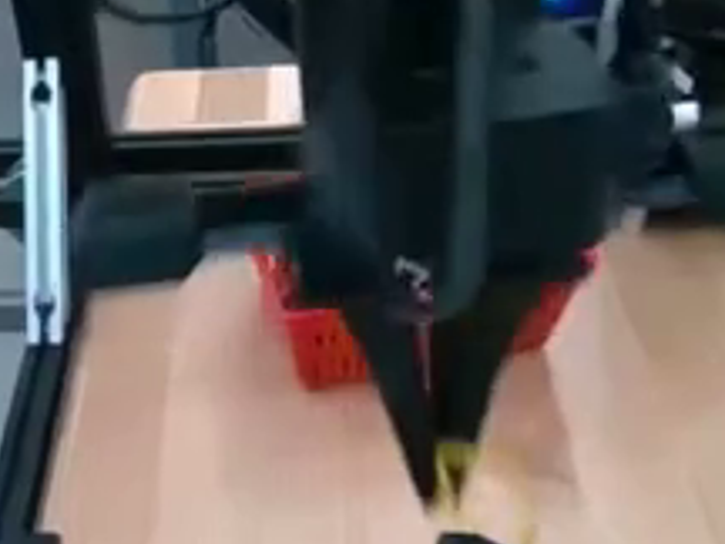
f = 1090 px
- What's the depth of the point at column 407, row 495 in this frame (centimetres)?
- Somewhere near 48.7 centimeters.
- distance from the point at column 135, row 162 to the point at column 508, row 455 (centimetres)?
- Estimated: 31.0 centimeters.
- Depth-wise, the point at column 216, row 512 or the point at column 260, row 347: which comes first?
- It looks like the point at column 216, row 512 is nearer.
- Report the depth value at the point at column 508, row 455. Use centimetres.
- The camera is 50.8 centimeters from the point at column 508, row 455.
